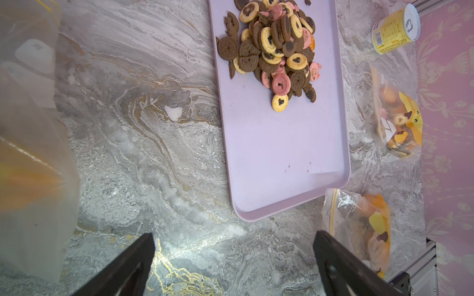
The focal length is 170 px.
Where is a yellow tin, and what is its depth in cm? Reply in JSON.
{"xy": [397, 30], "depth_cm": 36.8}
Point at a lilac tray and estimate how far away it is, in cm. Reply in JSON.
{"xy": [287, 149], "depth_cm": 28.5}
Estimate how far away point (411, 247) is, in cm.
48.0
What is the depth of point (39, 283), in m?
0.16
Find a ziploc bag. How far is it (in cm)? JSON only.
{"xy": [356, 216], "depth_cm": 29.2}
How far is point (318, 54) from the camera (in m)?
0.32
